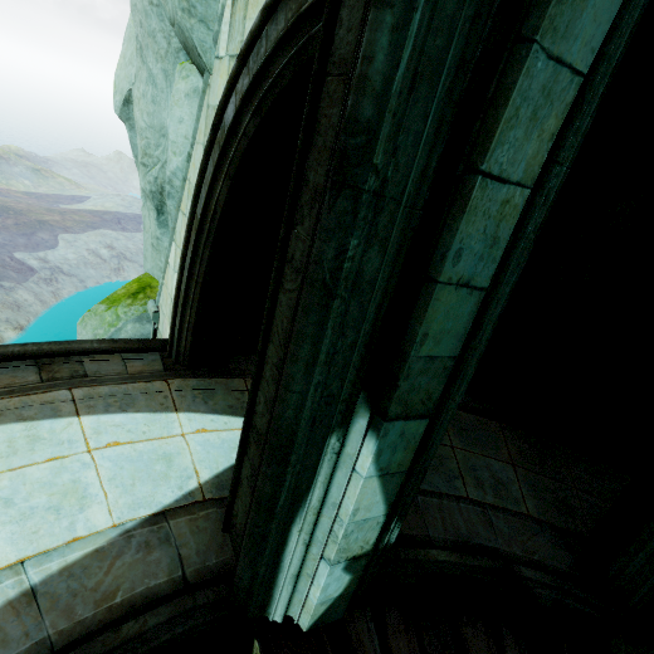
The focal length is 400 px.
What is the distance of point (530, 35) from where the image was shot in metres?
1.45

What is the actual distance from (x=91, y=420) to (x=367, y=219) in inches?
150

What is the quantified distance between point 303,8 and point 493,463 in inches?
202

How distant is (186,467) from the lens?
12.8 feet

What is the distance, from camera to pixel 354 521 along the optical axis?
7.87 feet

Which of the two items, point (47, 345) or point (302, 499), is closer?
point (302, 499)

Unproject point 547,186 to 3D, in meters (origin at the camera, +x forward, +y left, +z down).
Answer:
(1.97, -1.10, -0.68)

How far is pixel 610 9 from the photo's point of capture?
148 cm

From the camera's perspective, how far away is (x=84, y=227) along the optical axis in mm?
48222

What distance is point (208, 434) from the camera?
174 inches

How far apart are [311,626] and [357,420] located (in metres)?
1.80

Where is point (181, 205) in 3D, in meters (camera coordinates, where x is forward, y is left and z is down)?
(5.27, 1.78, -1.48)

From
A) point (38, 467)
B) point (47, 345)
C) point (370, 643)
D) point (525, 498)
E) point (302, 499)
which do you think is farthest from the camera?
point (47, 345)

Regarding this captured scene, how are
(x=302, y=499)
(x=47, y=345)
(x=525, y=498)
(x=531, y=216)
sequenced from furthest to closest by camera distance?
(x=47, y=345)
(x=525, y=498)
(x=302, y=499)
(x=531, y=216)

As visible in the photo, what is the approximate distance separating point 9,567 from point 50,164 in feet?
300

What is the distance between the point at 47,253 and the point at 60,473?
151 feet

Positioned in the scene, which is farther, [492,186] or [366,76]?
[492,186]

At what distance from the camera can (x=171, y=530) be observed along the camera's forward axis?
3.27 meters

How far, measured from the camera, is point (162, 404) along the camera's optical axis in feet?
15.4

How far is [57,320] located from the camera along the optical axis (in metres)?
35.7

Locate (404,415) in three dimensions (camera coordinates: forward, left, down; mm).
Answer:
(2124, -427, 488)

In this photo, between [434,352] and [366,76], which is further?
[434,352]

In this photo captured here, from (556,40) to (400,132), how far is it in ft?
2.01
